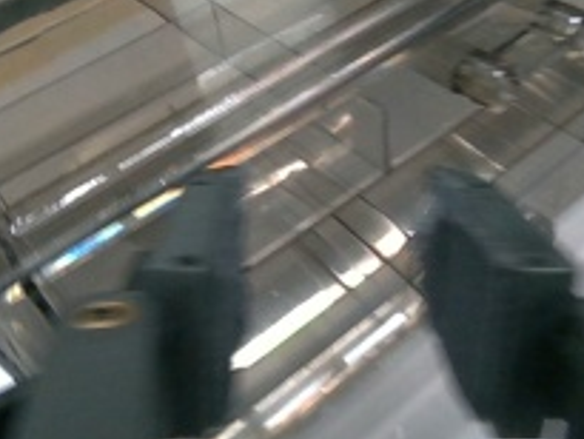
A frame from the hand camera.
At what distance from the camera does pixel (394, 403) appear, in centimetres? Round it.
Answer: Approximately 17 centimetres.
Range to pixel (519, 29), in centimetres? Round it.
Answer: Close to 12 centimetres.
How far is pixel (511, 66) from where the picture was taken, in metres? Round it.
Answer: Estimated at 0.11 metres.
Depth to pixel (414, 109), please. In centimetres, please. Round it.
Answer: I'd estimate 11 centimetres.
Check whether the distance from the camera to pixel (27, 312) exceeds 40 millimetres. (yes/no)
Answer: Yes
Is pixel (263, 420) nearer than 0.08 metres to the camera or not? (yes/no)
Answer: No
